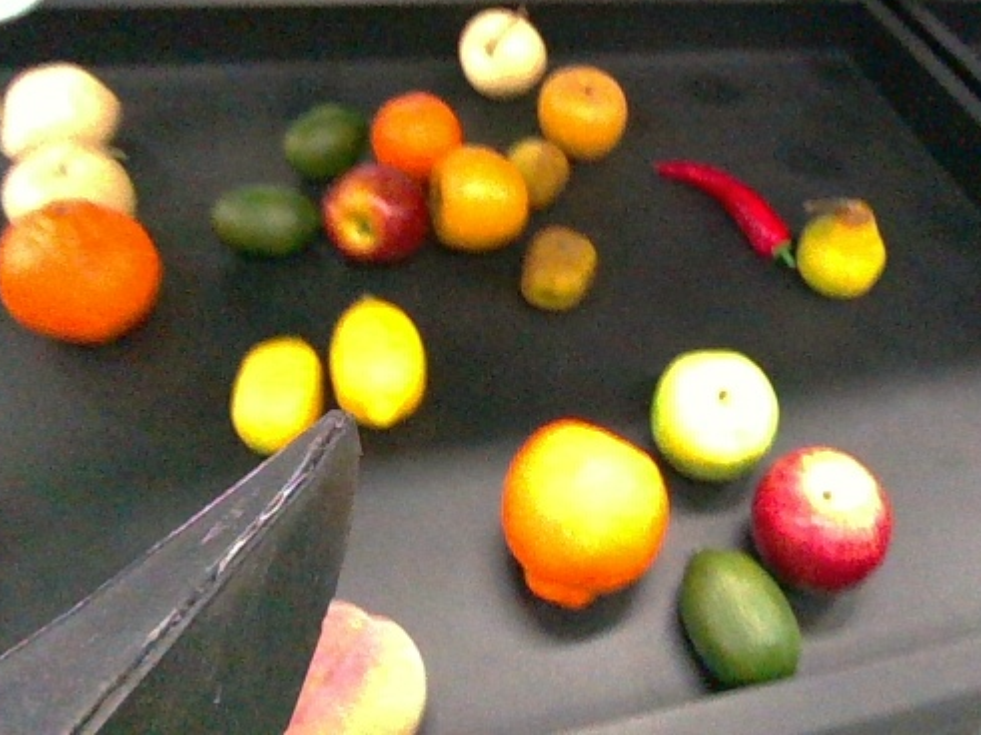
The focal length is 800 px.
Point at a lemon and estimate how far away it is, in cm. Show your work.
Location: (378, 360)
Edge pixels: (377, 298), (377, 428)
Span in the image = 428 − 298 = 130 px
True span ≈ 9.2 cm
Distance from the camera = focal length × true span / span in the image = 800 × 9.2 / 130 = 56.6 cm
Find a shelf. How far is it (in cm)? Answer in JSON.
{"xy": [972, 316], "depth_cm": 69.1}
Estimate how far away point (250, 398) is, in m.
0.500
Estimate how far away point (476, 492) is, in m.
0.517
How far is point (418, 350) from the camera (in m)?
0.546
